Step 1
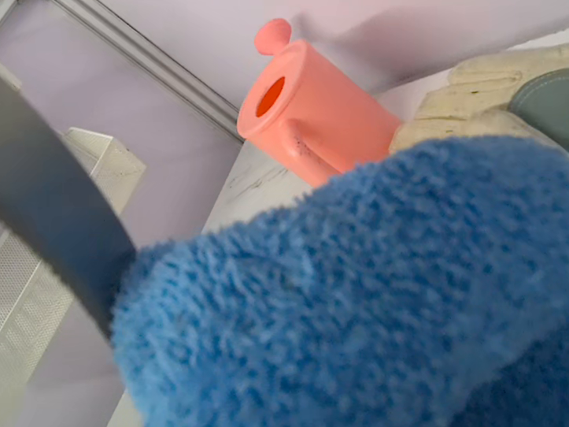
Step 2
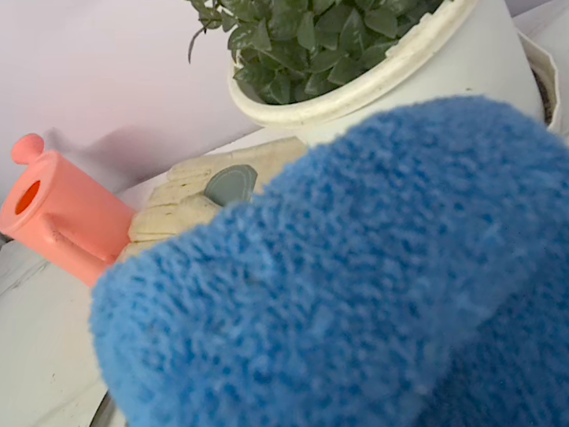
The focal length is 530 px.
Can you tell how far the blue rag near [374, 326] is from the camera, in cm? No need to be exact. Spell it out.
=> six centimetres
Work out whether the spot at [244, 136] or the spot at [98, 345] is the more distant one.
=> the spot at [244, 136]
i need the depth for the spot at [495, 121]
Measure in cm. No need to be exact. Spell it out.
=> eight centimetres
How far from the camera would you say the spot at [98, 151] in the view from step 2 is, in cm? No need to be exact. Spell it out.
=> sixty-six centimetres
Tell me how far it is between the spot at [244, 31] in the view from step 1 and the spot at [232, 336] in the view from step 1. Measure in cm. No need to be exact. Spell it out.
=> sixty centimetres
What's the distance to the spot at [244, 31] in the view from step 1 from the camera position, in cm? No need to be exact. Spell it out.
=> sixty-two centimetres
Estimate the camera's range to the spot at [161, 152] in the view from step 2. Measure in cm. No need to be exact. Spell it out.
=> sixty-four centimetres
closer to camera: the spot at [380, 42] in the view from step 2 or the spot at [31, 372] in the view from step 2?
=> the spot at [380, 42] in the view from step 2
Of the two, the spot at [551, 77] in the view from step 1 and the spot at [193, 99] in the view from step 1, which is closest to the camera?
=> the spot at [551, 77] in the view from step 1
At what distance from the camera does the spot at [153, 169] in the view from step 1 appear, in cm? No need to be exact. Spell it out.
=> seventy-eight centimetres
